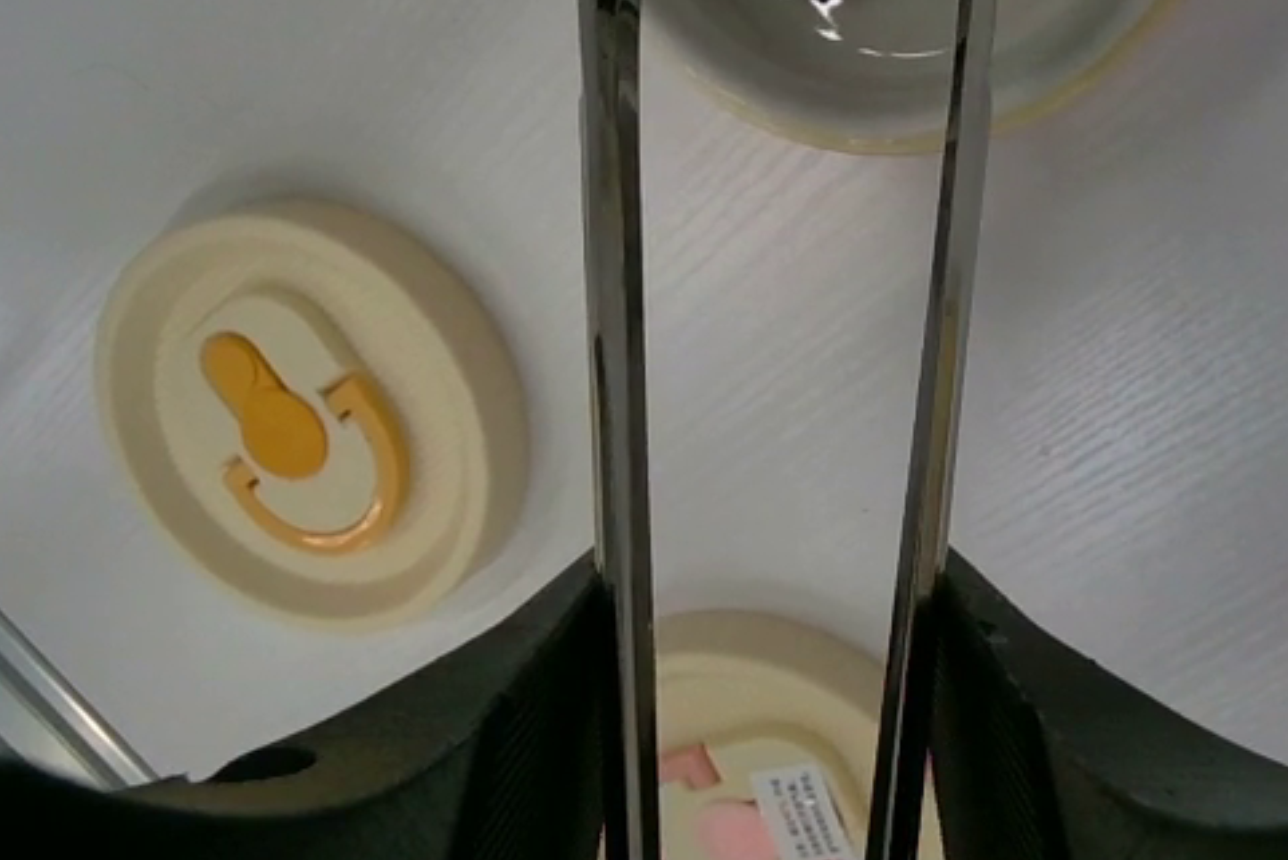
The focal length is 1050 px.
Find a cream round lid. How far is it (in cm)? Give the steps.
Pixel: (309, 395)
Endpoints: (151, 244), (475, 568)
Size in the image = sqrt((475 - 151)**2 + (568 - 244)**2) = 458 px
Physical size ~ 11.3 cm
Depth = focal length * physical size / size in the image = 1050 * 11.3 / 458 = 25.9 cm
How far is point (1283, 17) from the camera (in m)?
0.202
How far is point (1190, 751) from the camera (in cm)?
7.7
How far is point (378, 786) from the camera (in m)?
0.062
